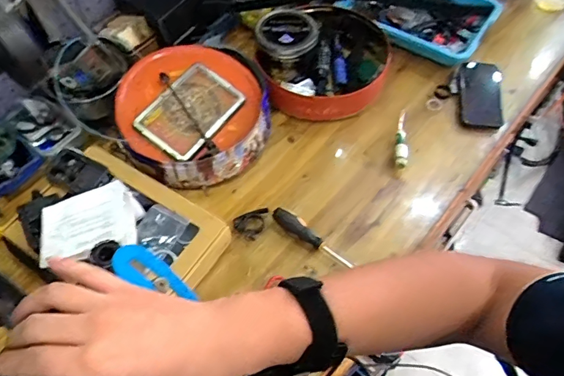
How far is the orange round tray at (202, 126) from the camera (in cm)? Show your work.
Edge pixels: (114, 117), (270, 117)
True size ≈ 29.5 cm
Apparent size = 270 − 114 = 156 px
Focal length ≈ 450 px
Distance = focal length × true size ÷ apparent size = 450 × 29.5 ÷ 156 = 85.1 cm
